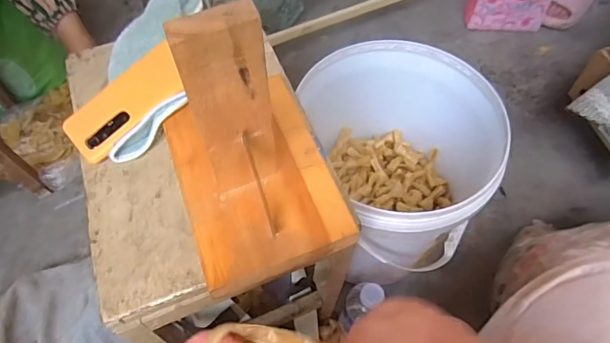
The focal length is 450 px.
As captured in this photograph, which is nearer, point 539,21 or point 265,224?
point 265,224

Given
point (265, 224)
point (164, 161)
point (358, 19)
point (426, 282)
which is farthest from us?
point (358, 19)

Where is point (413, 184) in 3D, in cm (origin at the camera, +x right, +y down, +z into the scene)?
(19.6, 2.4, 83.3)

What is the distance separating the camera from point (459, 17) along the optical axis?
1.245 meters

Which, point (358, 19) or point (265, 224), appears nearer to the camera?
point (265, 224)

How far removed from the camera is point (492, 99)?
0.648m

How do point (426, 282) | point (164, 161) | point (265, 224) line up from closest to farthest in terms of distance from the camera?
point (265, 224)
point (164, 161)
point (426, 282)

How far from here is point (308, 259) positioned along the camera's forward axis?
1.311 ft

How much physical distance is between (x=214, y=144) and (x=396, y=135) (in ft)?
1.876

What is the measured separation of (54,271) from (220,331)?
71.0 cm

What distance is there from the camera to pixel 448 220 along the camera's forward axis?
58.0cm

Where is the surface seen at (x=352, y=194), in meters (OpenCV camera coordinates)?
(0.086, 0.042, 0.824)

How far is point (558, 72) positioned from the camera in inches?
45.82

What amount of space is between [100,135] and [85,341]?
0.390 meters

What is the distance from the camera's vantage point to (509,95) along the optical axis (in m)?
1.136

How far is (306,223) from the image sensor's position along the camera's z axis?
0.407 metres

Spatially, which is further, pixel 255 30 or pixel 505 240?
pixel 505 240

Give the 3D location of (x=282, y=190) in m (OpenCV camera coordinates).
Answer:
(-0.022, 0.018, 0.425)

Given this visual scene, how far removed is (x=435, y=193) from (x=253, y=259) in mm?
517

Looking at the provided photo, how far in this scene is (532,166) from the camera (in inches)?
40.09

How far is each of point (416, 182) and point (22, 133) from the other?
0.888 metres

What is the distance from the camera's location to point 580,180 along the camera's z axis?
3.338 feet

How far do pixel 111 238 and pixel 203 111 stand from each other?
195mm
